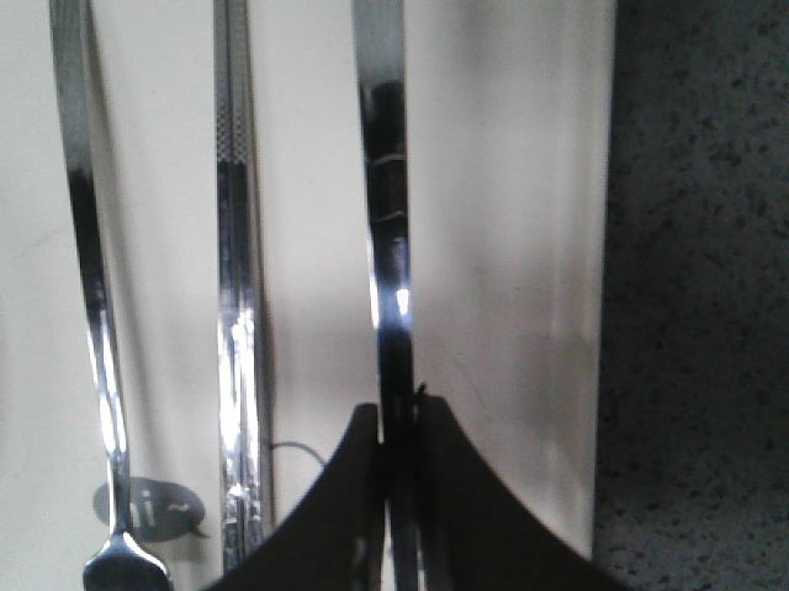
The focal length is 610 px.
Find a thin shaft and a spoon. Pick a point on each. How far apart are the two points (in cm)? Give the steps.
Thin shaft: at (244, 424), depth ~ 15.7 cm
Spoon: at (121, 566), depth ~ 15.2 cm
Gap in the image plane ~ 4.5 cm
Depth gap = 15.7 - 15.2 = 0.5 cm
Total distance = sqrt(gap in the image plane**2 + depth gap**2) = sqrt(4.5**2 + 0.5**2) = 4.5 cm
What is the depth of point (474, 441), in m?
0.149
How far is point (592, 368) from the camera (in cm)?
14.4
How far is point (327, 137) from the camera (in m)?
0.147
